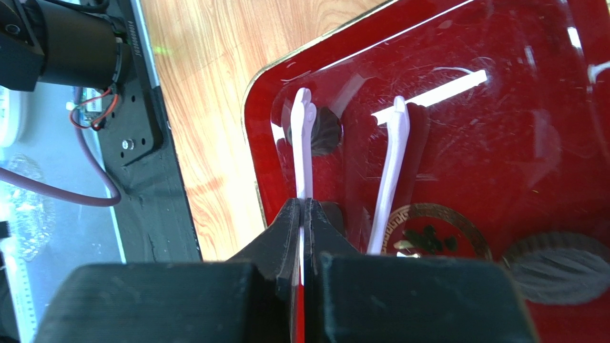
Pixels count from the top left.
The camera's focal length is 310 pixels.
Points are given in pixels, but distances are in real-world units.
Prompt: Work out how far the spot at pixel column 105, row 78 is from the spot at pixel column 267, row 52. Answer in a sentence.
Response: It comes to 0.164 meters.

Prompt: depth check: the spot at pixel column 61, row 107 beyond the spot at pixel column 554, row 252?
Response: Yes

Prompt: How far is the spot at pixel column 424, row 237 away from the spot at pixel column 320, row 195? Tell me briefly.
Response: 0.061 meters

Prompt: closest to cam between the spot at pixel column 369, row 161 and the spot at pixel column 105, row 78? Answer in a sentence.
Response: The spot at pixel column 369, row 161 is closer.

